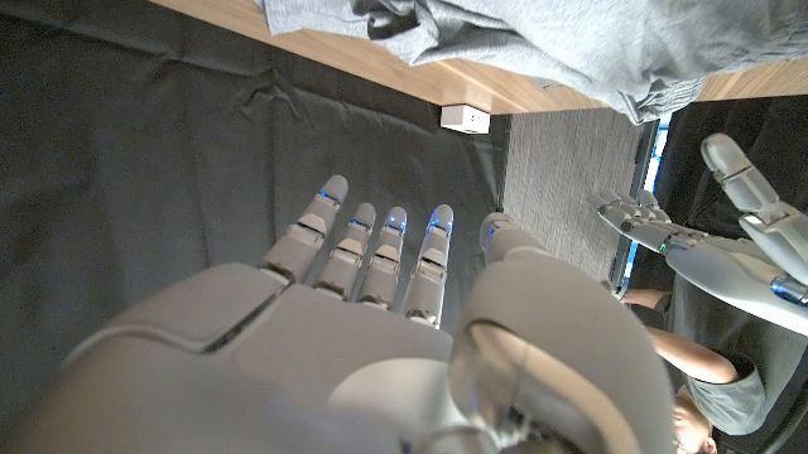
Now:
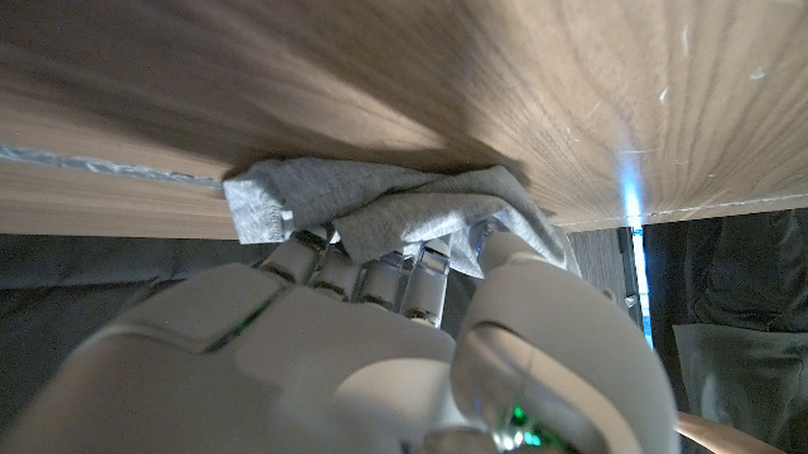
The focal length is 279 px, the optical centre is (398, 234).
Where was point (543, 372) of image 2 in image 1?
moved
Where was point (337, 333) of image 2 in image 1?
moved
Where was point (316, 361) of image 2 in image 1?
moved
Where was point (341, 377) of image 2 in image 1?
moved
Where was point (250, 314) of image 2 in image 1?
on the gripper
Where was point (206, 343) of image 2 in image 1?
on the gripper
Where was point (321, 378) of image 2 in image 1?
moved
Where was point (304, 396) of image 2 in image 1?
moved
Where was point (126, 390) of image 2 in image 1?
on the gripper
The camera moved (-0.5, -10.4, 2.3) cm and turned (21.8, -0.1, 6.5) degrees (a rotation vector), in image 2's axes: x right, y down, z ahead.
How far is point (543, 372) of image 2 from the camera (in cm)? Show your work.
In image 1: it moved, so can't triangulate
Estimated depth ≈ 4.8 cm
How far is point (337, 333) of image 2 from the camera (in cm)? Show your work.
In image 1: it moved, so can't triangulate
Estimated depth ≈ 6.4 cm
